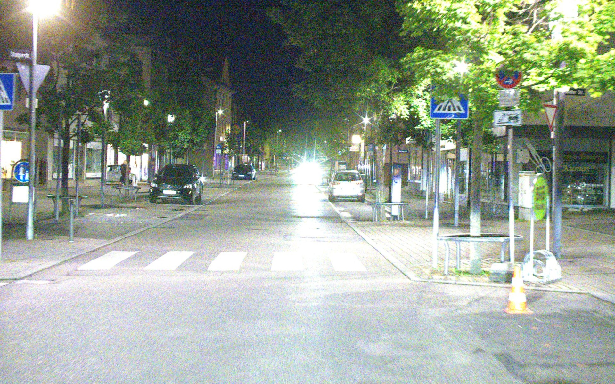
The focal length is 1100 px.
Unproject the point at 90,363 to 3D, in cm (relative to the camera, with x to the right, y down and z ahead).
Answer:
(-175, 142, 894)

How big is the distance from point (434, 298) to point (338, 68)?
19170 mm

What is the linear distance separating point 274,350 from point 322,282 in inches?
238

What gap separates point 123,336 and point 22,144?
45901 mm

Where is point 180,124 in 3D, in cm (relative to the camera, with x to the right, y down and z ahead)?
(-685, -347, 6039)

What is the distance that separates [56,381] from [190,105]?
6110 centimetres

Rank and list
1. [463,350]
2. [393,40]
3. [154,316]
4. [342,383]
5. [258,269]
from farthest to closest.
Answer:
1. [393,40]
2. [258,269]
3. [154,316]
4. [463,350]
5. [342,383]

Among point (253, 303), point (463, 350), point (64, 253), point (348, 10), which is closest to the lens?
point (463, 350)

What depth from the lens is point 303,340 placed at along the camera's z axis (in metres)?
10.2

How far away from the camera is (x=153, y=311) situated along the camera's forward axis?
12.4m

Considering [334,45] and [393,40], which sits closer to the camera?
[334,45]

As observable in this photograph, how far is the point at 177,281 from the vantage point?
15.7m

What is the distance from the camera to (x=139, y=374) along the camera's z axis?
336 inches

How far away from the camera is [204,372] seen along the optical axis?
8.49 meters

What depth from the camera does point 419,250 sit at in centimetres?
2192

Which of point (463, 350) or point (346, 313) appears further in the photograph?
point (346, 313)

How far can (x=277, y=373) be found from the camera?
8502mm

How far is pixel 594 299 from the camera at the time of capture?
13.6 m

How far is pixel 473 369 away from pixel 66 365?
329cm

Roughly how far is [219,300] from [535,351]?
16.1ft

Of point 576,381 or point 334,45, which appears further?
point 334,45

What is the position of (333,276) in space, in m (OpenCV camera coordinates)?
(0.42, 1.32, 16.55)

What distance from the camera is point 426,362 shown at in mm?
9058
